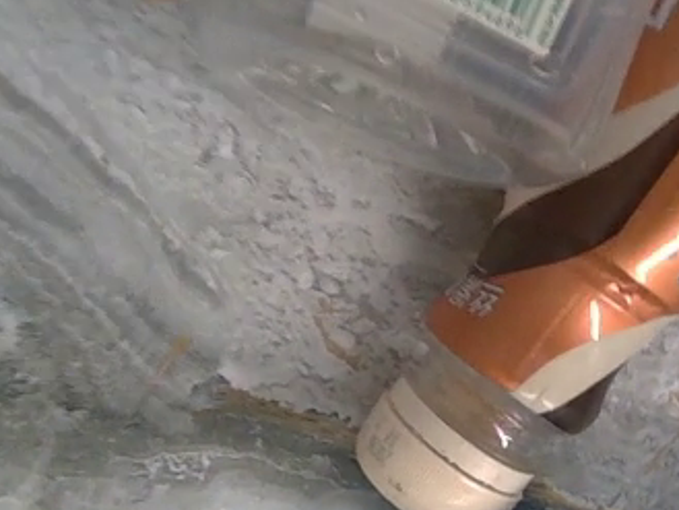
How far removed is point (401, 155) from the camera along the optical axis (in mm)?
155

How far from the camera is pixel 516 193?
0.468 ft

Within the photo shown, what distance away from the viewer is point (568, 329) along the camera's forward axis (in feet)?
0.436

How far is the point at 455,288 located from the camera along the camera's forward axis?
5.85 inches

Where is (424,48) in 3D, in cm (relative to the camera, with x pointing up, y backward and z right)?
(2.6, -10.3, 1.1)

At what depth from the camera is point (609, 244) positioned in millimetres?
129

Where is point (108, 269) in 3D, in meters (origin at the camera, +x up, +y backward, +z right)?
(-0.003, -0.156, -0.042)

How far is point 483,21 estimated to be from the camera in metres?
0.101

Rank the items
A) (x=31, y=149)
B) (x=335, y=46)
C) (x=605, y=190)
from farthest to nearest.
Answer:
(x=31, y=149) → (x=605, y=190) → (x=335, y=46)

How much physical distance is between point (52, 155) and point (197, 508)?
7.3 cm

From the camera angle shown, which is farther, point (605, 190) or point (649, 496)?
point (649, 496)

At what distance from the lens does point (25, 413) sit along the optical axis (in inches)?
6.13

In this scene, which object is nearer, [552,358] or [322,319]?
[552,358]

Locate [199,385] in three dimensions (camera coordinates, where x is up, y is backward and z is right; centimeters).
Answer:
(-2.5, -16.1, -2.7)

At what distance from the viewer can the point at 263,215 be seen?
160 millimetres

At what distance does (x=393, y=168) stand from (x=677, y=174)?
60 millimetres

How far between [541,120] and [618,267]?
3.3cm

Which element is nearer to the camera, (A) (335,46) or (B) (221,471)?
(A) (335,46)

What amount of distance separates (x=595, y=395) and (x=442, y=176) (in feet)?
0.177

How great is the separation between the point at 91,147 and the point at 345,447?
76 millimetres

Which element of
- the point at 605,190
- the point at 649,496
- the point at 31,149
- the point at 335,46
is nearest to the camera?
the point at 335,46

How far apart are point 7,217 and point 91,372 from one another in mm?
32

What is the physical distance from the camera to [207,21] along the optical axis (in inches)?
6.09
